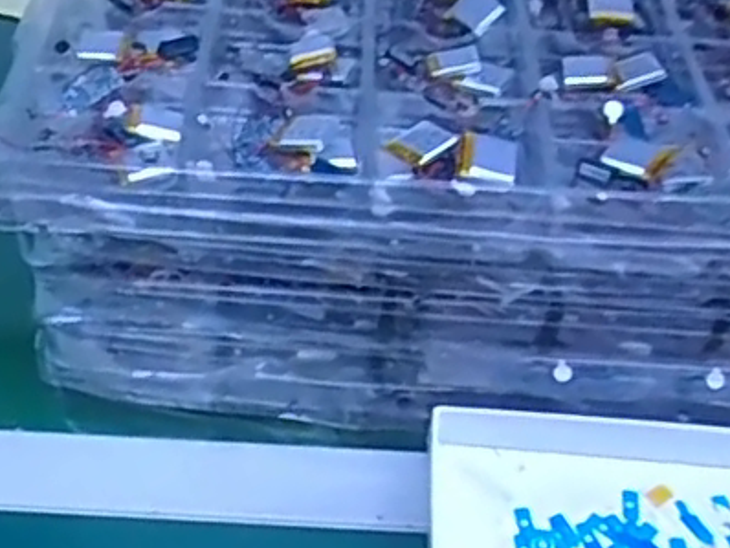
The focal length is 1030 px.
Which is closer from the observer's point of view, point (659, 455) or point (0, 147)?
point (0, 147)

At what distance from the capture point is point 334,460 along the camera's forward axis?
18.57 inches

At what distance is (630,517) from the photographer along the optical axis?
0.456 meters

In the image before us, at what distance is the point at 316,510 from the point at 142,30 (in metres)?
0.233

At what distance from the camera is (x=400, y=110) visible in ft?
1.439

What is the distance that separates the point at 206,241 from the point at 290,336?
0.067 meters

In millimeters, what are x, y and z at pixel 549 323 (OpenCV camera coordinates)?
(77, 21, 439)

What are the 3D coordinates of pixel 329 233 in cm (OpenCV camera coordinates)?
(-1.5, -1.6, 40.7)

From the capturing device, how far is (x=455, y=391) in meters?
0.466

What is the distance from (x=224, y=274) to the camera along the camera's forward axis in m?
0.431

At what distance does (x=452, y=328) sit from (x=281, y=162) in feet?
0.344

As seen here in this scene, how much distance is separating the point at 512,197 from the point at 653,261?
61mm

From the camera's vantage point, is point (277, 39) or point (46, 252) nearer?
point (46, 252)

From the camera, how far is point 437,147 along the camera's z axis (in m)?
0.416

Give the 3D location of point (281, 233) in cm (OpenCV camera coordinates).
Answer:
(-3.4, -1.6, 40.8)

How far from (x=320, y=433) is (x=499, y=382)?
0.087m

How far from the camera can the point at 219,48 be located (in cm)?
47.1

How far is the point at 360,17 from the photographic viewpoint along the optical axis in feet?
1.603

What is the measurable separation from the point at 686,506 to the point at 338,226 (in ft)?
0.663

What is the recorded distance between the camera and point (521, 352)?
1.485 feet

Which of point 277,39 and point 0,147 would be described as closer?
point 0,147
